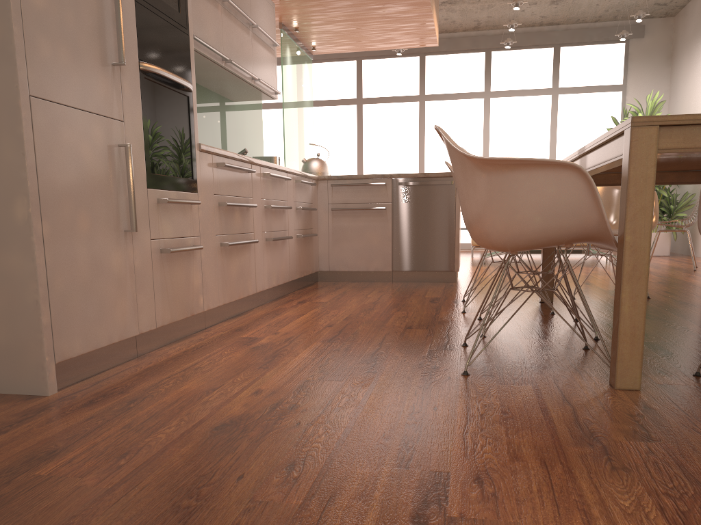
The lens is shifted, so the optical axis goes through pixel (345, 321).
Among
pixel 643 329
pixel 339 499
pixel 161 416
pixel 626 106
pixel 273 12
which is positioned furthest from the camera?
pixel 626 106

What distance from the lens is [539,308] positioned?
11.6 feet

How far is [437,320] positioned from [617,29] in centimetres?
807

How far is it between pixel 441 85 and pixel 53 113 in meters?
8.70

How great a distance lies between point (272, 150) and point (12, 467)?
9.58 m

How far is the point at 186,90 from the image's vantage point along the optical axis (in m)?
2.74

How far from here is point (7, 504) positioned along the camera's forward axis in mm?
1154

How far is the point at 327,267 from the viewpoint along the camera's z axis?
5223 mm

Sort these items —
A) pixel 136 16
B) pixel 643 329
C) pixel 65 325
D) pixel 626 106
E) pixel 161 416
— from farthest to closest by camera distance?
pixel 626 106 > pixel 136 16 > pixel 65 325 > pixel 643 329 > pixel 161 416

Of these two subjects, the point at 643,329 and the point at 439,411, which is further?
the point at 643,329

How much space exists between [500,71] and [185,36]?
7842 mm

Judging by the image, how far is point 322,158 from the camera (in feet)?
33.4

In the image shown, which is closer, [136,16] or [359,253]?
[136,16]

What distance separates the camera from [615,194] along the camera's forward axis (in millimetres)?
4274

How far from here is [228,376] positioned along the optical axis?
2.09 m

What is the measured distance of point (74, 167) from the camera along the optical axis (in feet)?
6.47

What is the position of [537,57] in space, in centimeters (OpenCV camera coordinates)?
(295, -406, 928)

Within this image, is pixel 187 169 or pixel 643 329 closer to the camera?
pixel 643 329

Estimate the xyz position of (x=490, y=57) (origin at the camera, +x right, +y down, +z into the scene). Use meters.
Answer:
(2.25, -4.11, 9.40)

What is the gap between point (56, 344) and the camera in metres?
1.90

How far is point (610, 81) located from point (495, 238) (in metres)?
8.58

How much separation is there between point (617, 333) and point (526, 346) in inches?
25.9

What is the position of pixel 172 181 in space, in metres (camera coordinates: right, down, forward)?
(-0.75, -0.61, 2.62)
